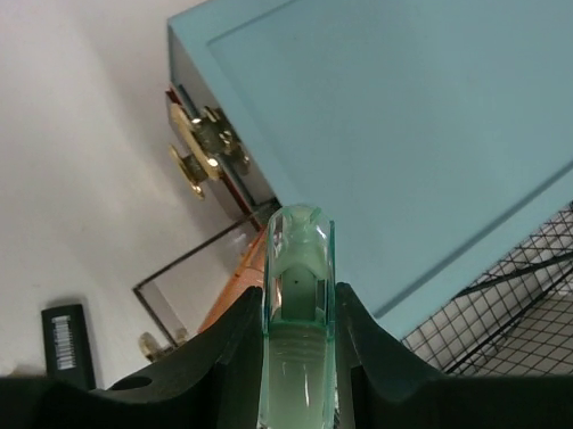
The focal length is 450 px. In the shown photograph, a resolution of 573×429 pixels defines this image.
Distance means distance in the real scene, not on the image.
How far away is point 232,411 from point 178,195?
247mm

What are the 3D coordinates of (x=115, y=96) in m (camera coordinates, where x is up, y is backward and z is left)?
(0.079, -0.313, 0.114)

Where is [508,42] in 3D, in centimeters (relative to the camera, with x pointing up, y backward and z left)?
(8.5, -21.7, -10.9)

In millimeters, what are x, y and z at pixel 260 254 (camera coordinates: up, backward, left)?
(-21, -236, 13)

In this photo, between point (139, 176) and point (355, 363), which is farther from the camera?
point (139, 176)

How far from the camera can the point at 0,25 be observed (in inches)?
11.80

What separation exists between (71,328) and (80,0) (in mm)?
214

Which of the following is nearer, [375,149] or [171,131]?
[375,149]

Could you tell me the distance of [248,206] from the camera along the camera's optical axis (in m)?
0.249

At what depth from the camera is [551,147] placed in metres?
0.220

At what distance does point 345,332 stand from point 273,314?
0.042 m

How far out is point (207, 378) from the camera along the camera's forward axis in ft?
0.247

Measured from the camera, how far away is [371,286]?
0.630ft

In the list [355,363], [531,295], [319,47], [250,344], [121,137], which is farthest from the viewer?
[531,295]

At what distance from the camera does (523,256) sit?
1.251ft

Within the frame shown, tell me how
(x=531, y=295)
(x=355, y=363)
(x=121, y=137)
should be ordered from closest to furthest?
(x=355, y=363) → (x=121, y=137) → (x=531, y=295)

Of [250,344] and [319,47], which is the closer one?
[250,344]

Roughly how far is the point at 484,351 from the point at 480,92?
0.243 m

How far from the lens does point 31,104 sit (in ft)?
0.985

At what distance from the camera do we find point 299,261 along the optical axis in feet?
0.445

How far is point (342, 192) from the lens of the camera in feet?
0.629

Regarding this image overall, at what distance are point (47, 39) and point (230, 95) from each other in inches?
7.59
